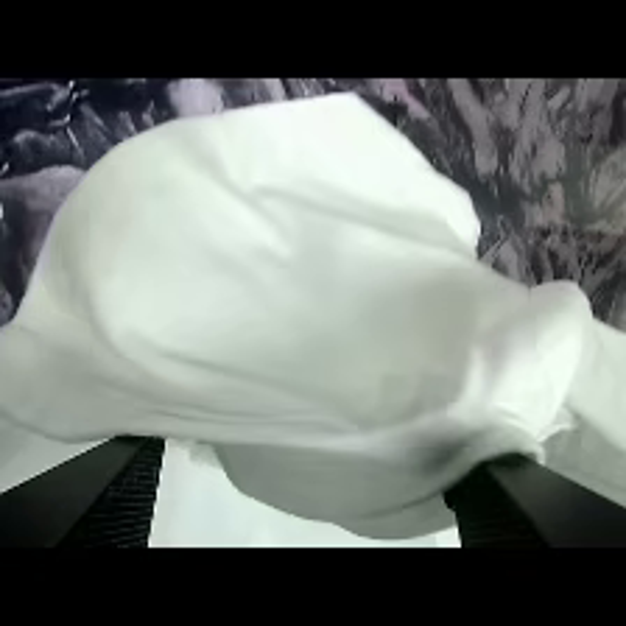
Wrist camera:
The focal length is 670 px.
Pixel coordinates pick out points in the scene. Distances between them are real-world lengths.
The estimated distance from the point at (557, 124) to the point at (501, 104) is 7.0cm.
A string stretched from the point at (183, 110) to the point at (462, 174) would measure 17.7cm.
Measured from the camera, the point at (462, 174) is 35.6cm away.
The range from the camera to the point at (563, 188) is 44.1cm.
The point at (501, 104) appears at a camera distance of 36.4cm.
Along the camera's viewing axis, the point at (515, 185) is 39.7cm out.
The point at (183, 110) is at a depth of 23.4cm.
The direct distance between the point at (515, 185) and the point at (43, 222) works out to 28.6cm.
